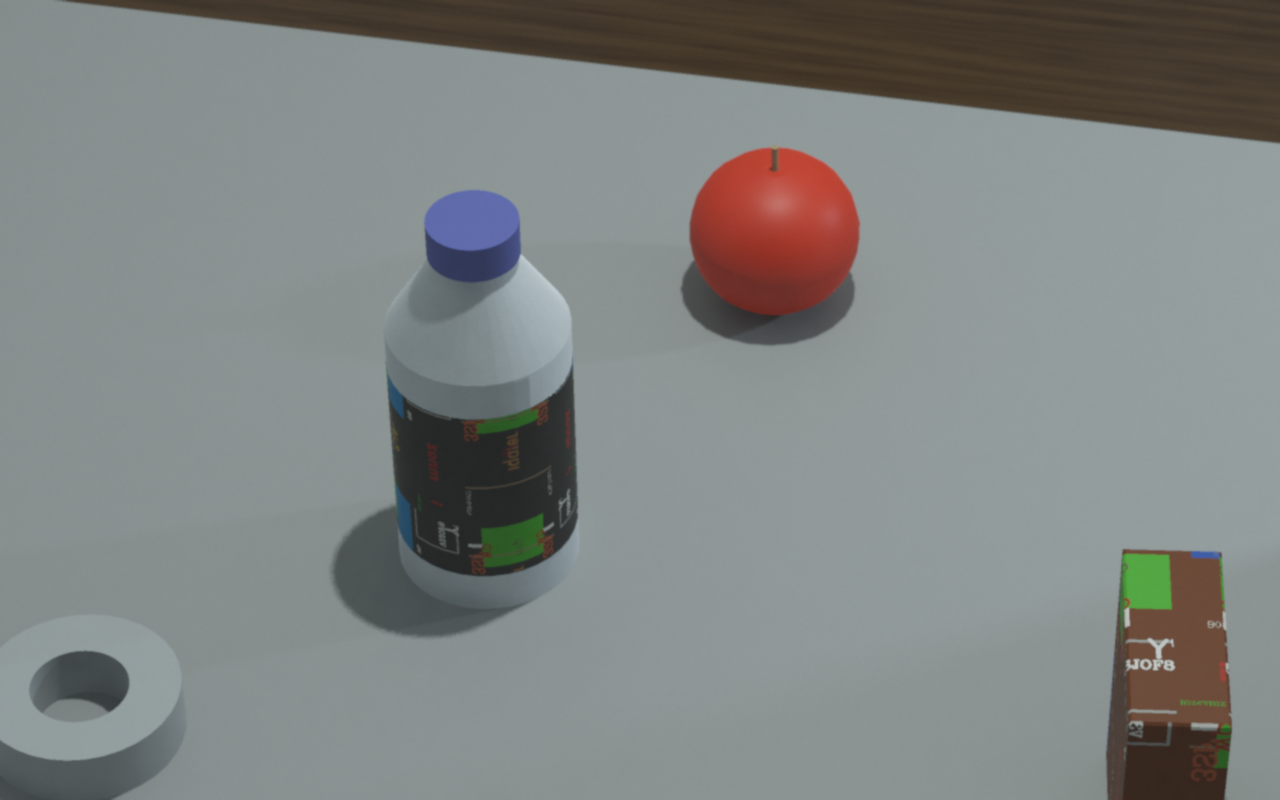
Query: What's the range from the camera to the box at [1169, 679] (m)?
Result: Roughly 1.27 m.
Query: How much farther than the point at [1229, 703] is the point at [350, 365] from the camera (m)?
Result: Roughly 0.26 m.
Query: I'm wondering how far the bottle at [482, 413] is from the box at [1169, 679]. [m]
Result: Roughly 0.24 m.
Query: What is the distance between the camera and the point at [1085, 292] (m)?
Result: Roughly 1.55 m.
